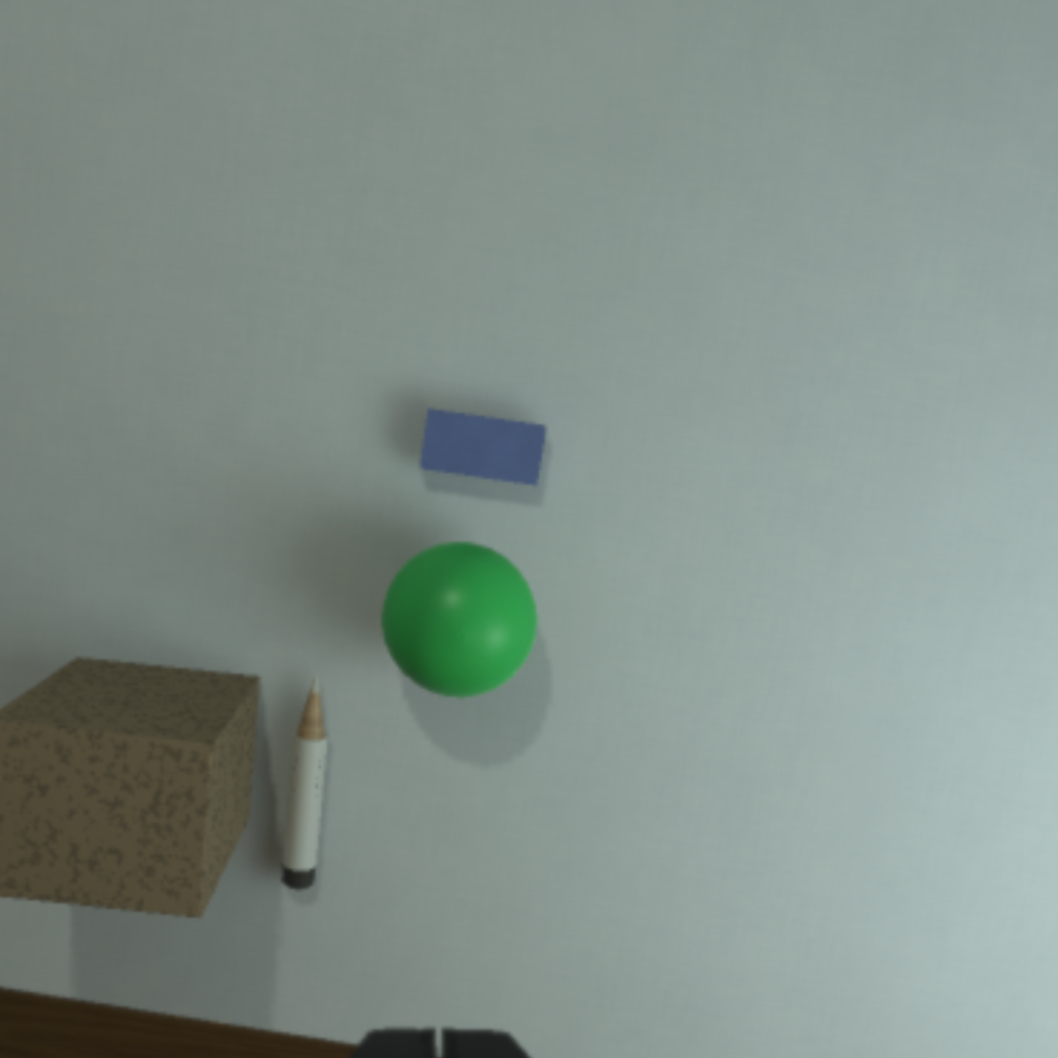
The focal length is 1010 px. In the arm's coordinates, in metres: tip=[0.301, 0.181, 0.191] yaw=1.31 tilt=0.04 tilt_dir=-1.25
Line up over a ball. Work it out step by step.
Ball: pixel (460, 620)
Spot straight below the gripper: (443, 647)
Error right in the picture ≈ 0.006 m
Error up in the picture ≈ 0.011 m
Picture right, in the arm's axes = (cos(yaw), sin(yaw)) = (cos(1.31), sin(1.31)) = (0.258, 0.966)
Picture up, in the arm's axes = (-sin(yaw), cos(yaw)) = (-0.966, 0.258)
Move = error right × picture right + error up × picture up = 0.006 × (0.258, 0.966) + 0.011 × (-0.966, 0.258) = (-0.009, 0.009) m
New position = tip + move = (0.301, 0.181) + (-0.009, 0.009) = (0.292, 0.190) m
Length of the move = √((-0.009)² + 0.009²) = 0.013 m
Already lined up (within 0.02 m)? 0.013 < 0.02, so yes
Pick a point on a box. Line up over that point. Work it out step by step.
Box: pixel (118, 787)
Spot straight below the gripper: (443, 647)
Error right in the picture ≈ -0.121 m
Error up in the picture ≈ -0.050 m
Picture right, in the arm's axes = (cos(yaw), sin(yaw)) = (cos(1.31), sin(1.31)) = (0.258, 0.966)
Picture up, in the arm's axes = (-sin(yaw), cos(yaw)) = (-0.966, 0.258)
Move = error right × picture right + error up × picture up = -0.121 × (0.258, 0.966) + (-0.050) × (-0.966, 0.258) = (0.017, -0.130) m
New position = tip + move = (0.301, 0.181) + (0.017, -0.130) = (0.318, 0.051) m
Length of the move = √(0.017² + (-0.130)²) = 0.131 m
Already lined up (within 0.02 m)? 0.131 ≥ 0.02, so no
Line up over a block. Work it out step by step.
Block: pixel (483, 445)
Spot straight below the gripper: (443, 647)
Error right in the picture ≈ 0.016 m
Error up in the picture ≈ 0.078 m
Picture right, in the arm's axes = (cos(yaw), sin(yaw)) = (cos(1.31), sin(1.31)) = (0.258, 0.966)
Picture up, in the arm's axes = (-sin(yaw), cos(yaw)) = (-0.966, 0.258)
Move = error right × picture right + error up × picture up = 0.016 × (0.258, 0.966) + 0.078 × (-0.966, 0.258) = (-0.071, 0.036) m
New position = tip + move = (0.301, 0.181) + (-0.071, 0.036) = (0.230, 0.217) m
Length of the move = √((-0.071)² + 0.036²) = 0.080 m
Already lined up (within 0.02 m)? 0.080 ≥ 0.02, so no
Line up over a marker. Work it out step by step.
Marker: pixel (305, 795)
Spot straight below the gripper: (443, 647)
Error right in the picture ≈ -0.062 m
Error up in the picture ≈ -0.085 m
Picture right, in the arm's axes = (cos(yaw), sin(yaw)) = (cos(1.31), sin(1.31)) = (0.258, 0.966)
Picture up, in the arm's axes = (-sin(yaw), cos(yaw)) = (-0.966, 0.258)
Move = error right × picture right + error up × picture up = -0.062 × (0.258, 0.966) + (-0.085) × (-0.966, 0.258) = (0.066, -0.082) m
New position = tip + move = (0.301, 0.181) + (0.066, -0.082) = (0.367, 0.099) m
Length of the move = √(0.066² + (-0.082)²) = 0.105 m
Already lined up (within 0.02 m)? 0.105 ≥ 0.02, so no
